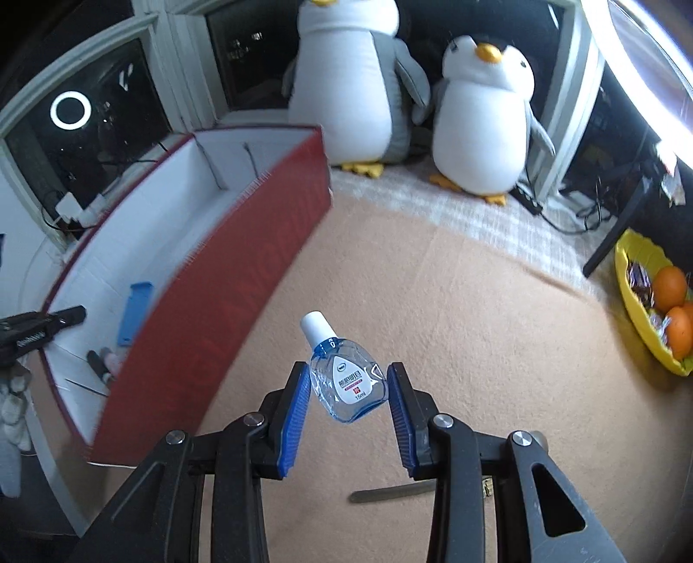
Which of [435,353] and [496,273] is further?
[496,273]

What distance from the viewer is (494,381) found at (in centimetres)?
18.9

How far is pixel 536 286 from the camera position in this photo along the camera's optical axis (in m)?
0.230

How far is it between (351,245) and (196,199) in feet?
0.756

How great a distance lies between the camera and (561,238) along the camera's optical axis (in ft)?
0.865

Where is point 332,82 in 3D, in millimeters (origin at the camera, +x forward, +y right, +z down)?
(232, -17, -251)

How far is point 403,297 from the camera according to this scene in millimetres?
232

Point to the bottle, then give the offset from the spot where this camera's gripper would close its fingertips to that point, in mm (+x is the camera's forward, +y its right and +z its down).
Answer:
(344, 381), offset (-19, -2, -2)

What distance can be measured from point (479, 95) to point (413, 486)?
0.365 meters

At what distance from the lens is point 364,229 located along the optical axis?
0.274 metres

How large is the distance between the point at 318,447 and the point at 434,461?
5.30 inches

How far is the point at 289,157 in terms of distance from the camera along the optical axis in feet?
0.599

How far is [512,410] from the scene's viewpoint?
0.175 metres

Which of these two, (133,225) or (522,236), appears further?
(522,236)

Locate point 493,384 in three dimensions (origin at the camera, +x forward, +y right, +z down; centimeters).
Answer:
(18.8, 11.8, 6.9)

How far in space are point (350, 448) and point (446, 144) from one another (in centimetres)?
32.4

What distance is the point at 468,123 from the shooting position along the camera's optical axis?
0.222 metres

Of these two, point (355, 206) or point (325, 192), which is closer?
point (325, 192)
